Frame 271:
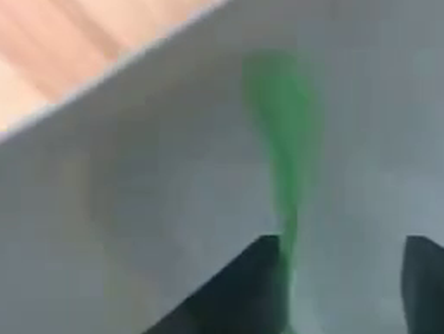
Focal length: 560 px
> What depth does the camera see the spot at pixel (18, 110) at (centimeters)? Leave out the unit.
15.0
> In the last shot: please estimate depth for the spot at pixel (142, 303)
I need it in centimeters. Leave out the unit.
15.8
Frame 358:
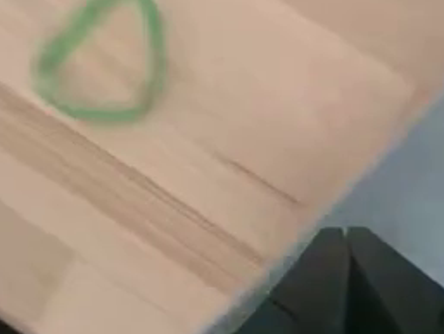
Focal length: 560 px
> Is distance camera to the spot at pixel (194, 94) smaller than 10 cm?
No.
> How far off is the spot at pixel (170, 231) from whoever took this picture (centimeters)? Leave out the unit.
25.0
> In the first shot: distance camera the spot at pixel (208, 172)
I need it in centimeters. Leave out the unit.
14.0
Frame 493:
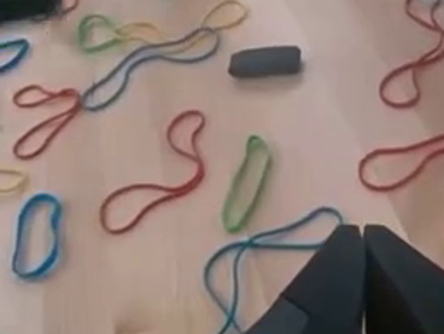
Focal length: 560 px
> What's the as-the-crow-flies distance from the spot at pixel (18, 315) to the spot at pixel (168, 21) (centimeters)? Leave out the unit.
30.5
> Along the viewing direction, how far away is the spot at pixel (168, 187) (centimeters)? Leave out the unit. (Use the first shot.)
14.4
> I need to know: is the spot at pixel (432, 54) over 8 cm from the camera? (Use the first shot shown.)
Yes.
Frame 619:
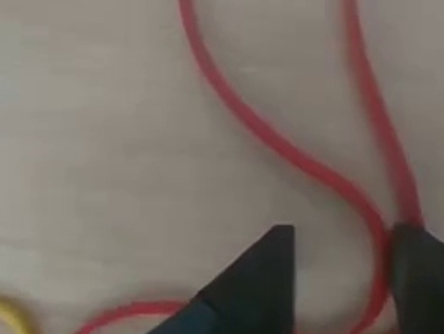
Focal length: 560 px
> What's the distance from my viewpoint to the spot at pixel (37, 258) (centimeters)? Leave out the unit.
10.5
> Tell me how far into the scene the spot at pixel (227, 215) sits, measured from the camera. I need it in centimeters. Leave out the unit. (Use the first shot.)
14.4
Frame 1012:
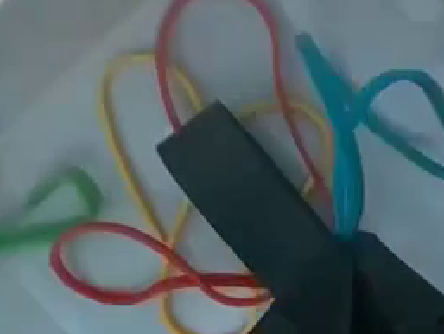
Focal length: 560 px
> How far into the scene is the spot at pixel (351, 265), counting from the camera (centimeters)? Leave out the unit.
8.2
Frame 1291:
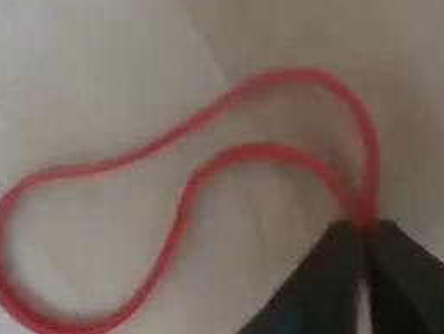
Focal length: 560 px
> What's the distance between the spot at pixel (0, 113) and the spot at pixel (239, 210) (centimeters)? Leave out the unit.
3.6
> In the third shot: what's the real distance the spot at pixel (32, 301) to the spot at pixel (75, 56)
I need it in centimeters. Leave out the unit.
26.6
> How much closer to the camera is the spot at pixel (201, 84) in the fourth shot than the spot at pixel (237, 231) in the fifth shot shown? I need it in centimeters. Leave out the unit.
4.8
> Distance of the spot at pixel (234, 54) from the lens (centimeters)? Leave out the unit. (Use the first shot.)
12.9
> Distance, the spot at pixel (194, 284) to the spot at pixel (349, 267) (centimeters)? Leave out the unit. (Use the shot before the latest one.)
9.6
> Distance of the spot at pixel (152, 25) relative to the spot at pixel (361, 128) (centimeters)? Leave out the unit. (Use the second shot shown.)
9.9
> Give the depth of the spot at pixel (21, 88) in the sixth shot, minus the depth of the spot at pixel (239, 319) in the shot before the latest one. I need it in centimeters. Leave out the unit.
-9.2
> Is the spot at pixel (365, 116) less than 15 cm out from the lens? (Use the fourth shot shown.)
Yes.
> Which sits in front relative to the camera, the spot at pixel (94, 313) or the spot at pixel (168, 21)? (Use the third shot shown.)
spot at pixel (94, 313)
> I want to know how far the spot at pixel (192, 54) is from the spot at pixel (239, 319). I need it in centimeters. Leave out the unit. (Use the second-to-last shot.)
8.0
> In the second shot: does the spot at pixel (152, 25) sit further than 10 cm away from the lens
Yes.
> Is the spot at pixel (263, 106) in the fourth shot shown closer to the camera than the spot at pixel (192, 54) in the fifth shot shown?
Yes.
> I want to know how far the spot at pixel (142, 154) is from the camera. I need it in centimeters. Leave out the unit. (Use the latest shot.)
8.3
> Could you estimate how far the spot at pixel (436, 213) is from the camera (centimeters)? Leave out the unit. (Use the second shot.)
21.6
